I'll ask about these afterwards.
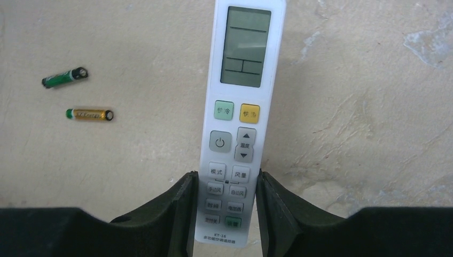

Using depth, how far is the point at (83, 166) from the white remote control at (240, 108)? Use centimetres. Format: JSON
{"answer_cm": 19.2}
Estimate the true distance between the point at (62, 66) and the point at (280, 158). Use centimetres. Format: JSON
{"answer_cm": 21.6}
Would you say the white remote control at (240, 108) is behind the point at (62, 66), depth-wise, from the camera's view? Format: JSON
{"answer": false}
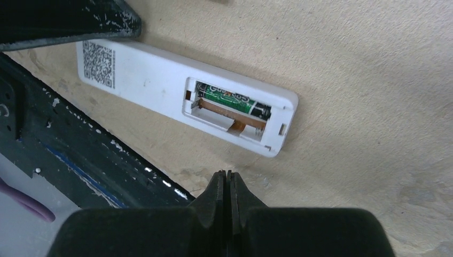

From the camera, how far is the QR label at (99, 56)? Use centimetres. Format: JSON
{"answer_cm": 14.9}
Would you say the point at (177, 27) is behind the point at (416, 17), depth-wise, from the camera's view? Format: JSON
{"answer": true}
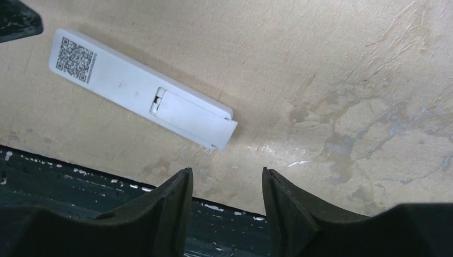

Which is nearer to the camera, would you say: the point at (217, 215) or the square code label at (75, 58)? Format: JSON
{"answer": "square code label at (75, 58)"}
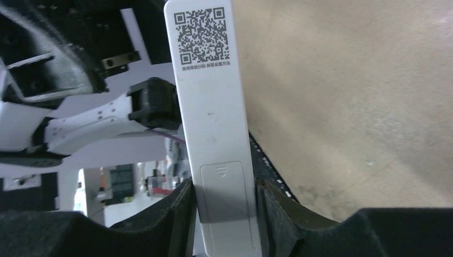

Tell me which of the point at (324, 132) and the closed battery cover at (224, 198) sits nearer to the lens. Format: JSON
{"answer": "closed battery cover at (224, 198)"}
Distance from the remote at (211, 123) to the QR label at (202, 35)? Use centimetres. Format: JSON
{"answer_cm": 4.5}
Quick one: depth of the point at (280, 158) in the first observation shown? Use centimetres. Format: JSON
{"answer_cm": 19.3}
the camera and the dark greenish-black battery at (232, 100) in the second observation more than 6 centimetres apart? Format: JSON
{"answer": true}
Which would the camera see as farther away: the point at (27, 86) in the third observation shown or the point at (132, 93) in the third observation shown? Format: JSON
{"answer": "point at (27, 86) in the third observation shown"}
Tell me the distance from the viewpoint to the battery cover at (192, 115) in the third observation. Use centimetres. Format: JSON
{"answer_cm": 18.2}
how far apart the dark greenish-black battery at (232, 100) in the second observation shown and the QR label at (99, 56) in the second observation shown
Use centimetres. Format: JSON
{"answer_cm": 9.3}
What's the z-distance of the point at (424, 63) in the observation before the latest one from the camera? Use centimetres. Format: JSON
{"answer_cm": 17.5}
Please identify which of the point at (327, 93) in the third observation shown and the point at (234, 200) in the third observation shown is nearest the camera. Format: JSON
{"answer": "point at (327, 93) in the third observation shown"}
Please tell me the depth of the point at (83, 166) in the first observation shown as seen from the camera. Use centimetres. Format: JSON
{"answer_cm": 22.9}
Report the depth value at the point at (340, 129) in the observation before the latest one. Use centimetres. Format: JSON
{"answer_cm": 19.6}
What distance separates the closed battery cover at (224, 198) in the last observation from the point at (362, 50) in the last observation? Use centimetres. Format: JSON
{"answer_cm": 15.4}
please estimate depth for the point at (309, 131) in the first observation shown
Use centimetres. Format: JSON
{"answer_cm": 18.5}
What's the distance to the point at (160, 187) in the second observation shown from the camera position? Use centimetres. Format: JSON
{"answer_cm": 19.9}
